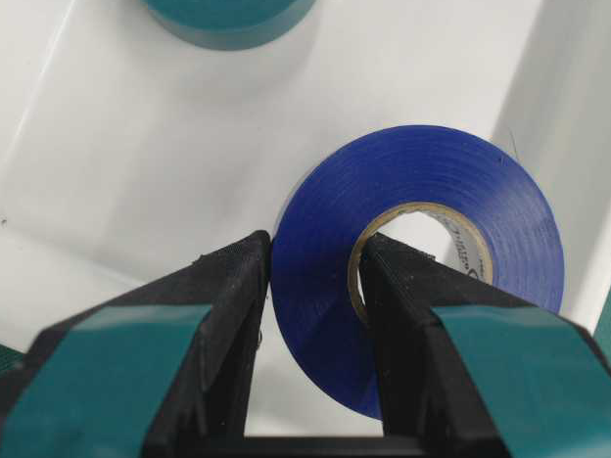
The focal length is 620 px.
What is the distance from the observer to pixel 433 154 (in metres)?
0.14

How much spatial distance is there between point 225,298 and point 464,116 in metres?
0.15

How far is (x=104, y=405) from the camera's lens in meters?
0.07

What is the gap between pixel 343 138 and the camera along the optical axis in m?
0.22

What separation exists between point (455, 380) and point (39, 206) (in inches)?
7.35

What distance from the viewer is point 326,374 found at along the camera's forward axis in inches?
5.45

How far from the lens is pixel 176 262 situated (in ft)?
0.72

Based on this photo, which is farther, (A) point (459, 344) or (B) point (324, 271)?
(B) point (324, 271)

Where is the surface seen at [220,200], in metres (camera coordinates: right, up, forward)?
(-0.030, 0.010, 0.222)

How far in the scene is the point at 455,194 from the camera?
5.44 inches

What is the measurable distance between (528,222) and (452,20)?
116 mm

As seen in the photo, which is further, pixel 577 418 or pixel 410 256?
pixel 410 256

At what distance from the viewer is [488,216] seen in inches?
5.43

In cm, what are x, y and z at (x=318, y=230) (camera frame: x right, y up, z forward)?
(0.3, 0.0, 13.8)

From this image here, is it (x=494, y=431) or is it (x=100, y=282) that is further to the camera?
(x=100, y=282)

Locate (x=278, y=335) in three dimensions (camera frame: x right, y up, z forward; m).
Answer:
(-0.009, -0.037, 0.217)

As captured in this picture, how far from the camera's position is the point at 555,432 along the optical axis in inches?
2.55

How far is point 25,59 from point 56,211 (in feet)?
0.18

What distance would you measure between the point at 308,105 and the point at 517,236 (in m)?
0.11

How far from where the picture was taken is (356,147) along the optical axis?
0.455 feet

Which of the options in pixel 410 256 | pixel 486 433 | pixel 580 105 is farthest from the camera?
pixel 580 105

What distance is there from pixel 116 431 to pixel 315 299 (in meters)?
0.08

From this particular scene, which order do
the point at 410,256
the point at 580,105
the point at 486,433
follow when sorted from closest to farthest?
the point at 486,433, the point at 410,256, the point at 580,105
